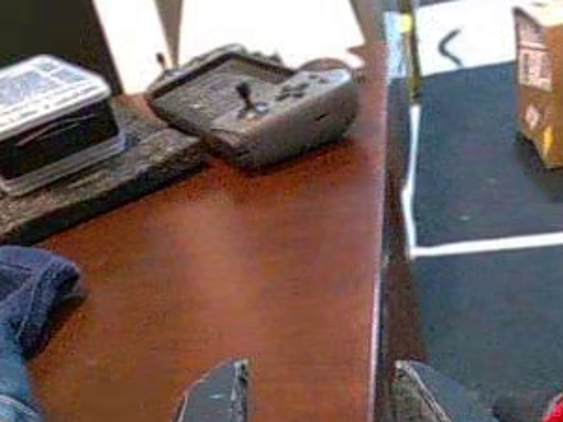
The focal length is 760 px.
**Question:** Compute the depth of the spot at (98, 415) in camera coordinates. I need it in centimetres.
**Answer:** About 28.2 centimetres.

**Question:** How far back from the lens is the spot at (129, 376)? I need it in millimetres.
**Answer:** Its depth is about 302 millimetres.

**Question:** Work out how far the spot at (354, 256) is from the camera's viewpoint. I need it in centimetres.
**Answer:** Around 35.8 centimetres.

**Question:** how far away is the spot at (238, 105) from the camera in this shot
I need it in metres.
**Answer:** It's 0.517 metres away.

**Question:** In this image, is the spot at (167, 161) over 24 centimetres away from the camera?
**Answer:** yes

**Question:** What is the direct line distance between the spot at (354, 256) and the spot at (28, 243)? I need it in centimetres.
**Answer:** Approximately 22.0 centimetres.

